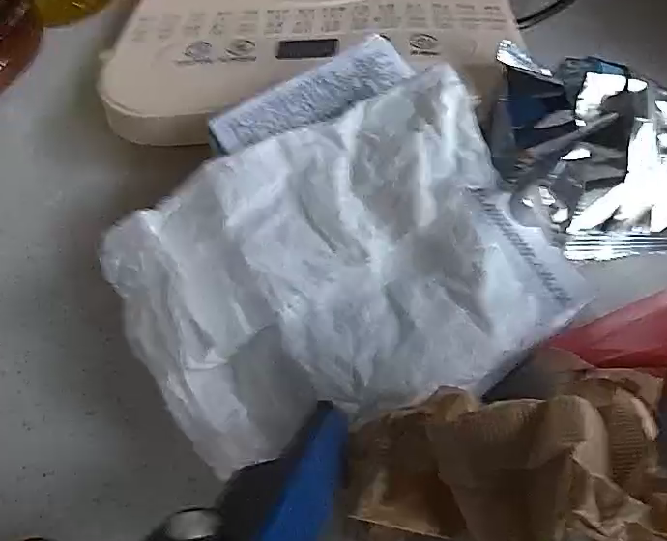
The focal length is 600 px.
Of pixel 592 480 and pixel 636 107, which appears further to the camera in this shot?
pixel 636 107

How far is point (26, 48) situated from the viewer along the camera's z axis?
269 mm

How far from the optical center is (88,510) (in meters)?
0.15

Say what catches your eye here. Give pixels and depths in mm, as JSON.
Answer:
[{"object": "silver foil packet", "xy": [600, 160], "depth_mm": 170}, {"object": "white crumpled wrapper", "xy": [329, 239], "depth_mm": 147}, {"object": "crumpled brown paper bag", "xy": [522, 470], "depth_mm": 101}]

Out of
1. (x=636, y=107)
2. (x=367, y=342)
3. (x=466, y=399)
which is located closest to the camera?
(x=466, y=399)

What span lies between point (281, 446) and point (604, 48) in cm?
24.3

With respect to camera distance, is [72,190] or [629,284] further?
[72,190]

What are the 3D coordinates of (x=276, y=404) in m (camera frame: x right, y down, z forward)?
(-0.015, 0.033, 0.146)

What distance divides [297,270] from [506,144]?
0.289 feet

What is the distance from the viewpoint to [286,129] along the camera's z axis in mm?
161

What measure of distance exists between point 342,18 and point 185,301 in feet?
0.47

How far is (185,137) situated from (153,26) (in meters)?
0.07

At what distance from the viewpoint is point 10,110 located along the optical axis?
0.838ft

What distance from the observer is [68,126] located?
24.4cm

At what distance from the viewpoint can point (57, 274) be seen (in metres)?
0.20

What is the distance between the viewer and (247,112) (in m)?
0.16

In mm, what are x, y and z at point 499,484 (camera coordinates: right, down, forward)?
(30, 41, 104)

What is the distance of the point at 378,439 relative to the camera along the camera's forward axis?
121mm
